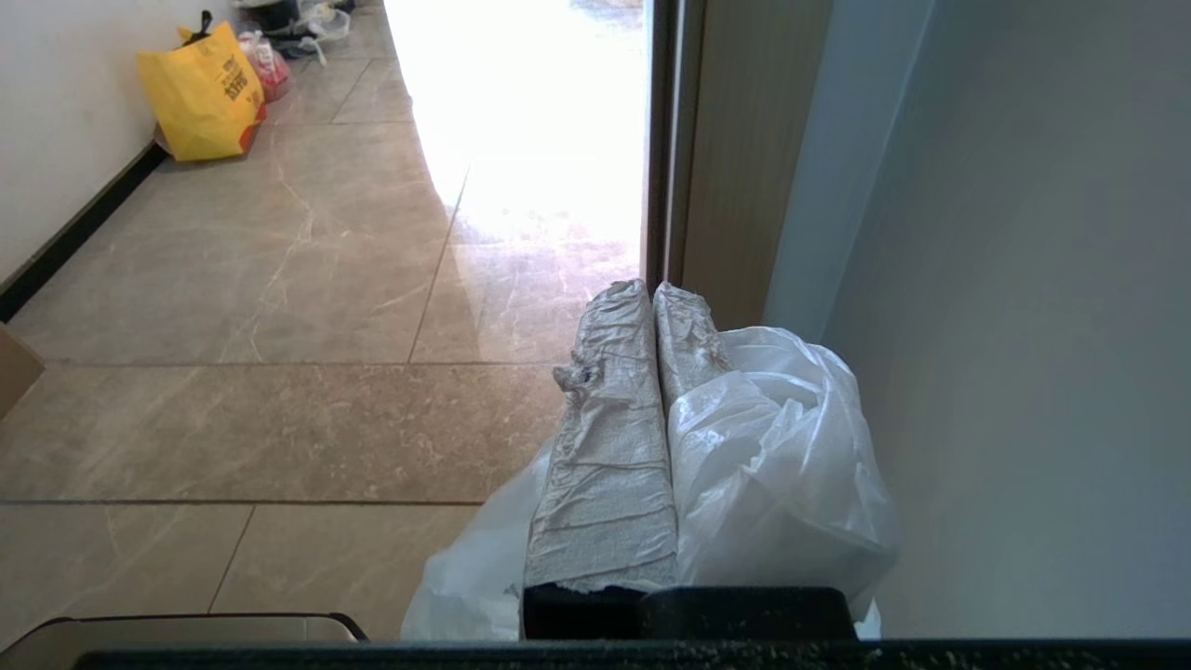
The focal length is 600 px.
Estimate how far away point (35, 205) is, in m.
1.185
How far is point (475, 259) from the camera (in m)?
1.183
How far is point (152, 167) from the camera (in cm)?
146.1
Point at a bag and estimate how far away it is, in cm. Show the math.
Position in the image: (200, 82)
Opposite edges: (155, 116), (258, 79)
Size in the image = sqrt((258 - 155)^2 + (116 - 79)^2) = 109 px
True size ≈ 25.7 cm
Depth = focal length * true size / size in the image = 600 * 25.7 / 109 = 141.5 cm
